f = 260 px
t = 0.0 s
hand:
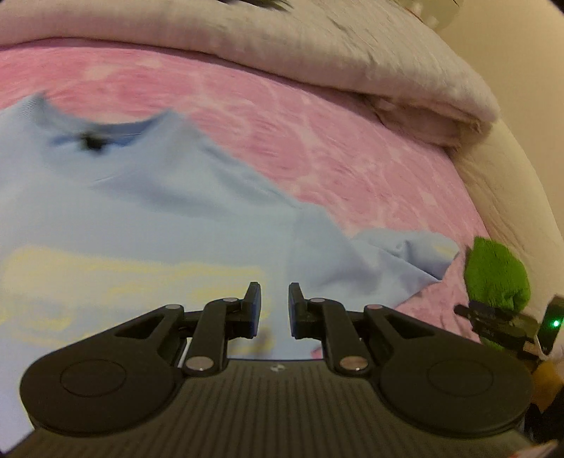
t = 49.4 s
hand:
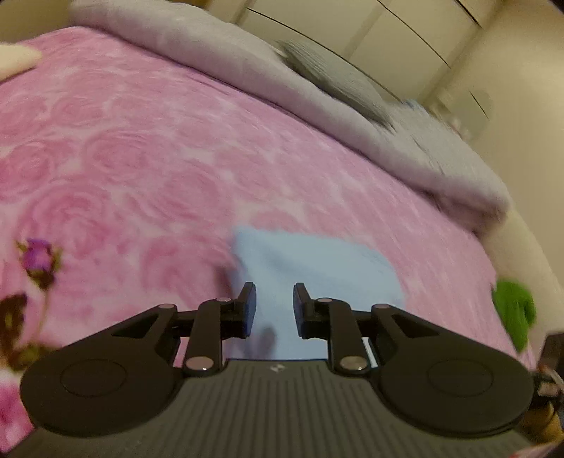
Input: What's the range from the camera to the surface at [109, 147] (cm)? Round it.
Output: 22 centimeters.
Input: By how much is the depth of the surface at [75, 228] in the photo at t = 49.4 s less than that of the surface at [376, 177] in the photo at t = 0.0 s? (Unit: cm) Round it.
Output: 30 centimeters.
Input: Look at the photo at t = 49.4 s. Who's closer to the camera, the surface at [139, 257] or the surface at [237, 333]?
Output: The surface at [237, 333].
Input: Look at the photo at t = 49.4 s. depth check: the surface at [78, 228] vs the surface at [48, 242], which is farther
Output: The surface at [78, 228].
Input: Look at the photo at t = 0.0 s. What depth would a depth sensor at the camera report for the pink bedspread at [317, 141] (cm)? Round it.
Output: 42 centimeters.
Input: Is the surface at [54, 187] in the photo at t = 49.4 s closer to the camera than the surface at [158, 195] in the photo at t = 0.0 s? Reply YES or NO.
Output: YES.
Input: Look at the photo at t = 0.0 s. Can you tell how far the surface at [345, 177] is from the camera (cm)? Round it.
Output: 41 centimeters.
